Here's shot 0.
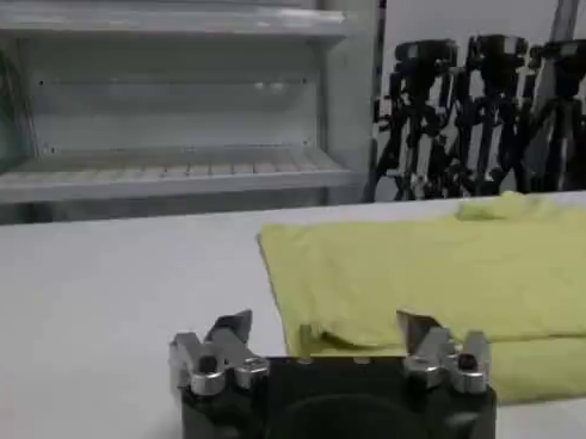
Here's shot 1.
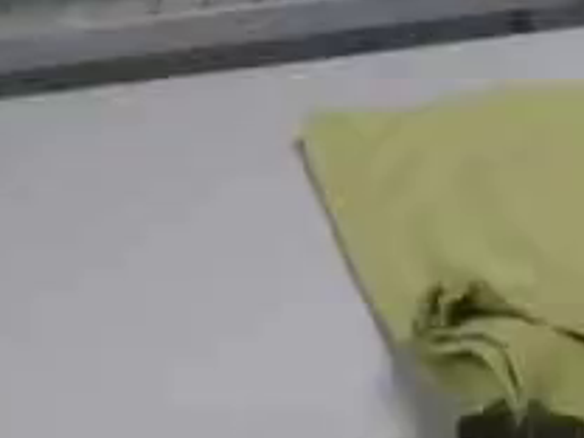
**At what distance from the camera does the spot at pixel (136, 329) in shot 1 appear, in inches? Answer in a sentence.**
From where the picture was taken, the spot at pixel (136, 329) in shot 1 is about 13.2 inches away.

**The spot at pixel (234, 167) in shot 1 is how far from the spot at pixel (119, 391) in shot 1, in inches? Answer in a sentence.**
The direct distance between the spot at pixel (119, 391) in shot 1 and the spot at pixel (234, 167) in shot 1 works out to 6.9 inches.

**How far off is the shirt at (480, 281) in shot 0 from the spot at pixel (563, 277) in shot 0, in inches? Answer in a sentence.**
Going straight from the spot at pixel (563, 277) in shot 0 to the shirt at (480, 281) in shot 0 covers 3.3 inches.

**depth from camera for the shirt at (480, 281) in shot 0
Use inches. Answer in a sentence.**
Seen from the camera, the shirt at (480, 281) in shot 0 lies at a depth of 14.3 inches.

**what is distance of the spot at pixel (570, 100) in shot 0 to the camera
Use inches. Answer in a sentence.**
The spot at pixel (570, 100) in shot 0 has a depth from the camera of 48.8 inches.

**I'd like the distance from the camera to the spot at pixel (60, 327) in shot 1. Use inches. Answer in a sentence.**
The photo places the spot at pixel (60, 327) in shot 1 at a depth of 13.7 inches.

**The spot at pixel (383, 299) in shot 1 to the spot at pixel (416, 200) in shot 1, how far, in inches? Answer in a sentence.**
distance from the spot at pixel (383, 299) in shot 1 to the spot at pixel (416, 200) in shot 1 is roughly 2.8 inches

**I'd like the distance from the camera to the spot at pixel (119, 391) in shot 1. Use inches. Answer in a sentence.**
The scene depth at the spot at pixel (119, 391) in shot 1 is 12.0 inches.

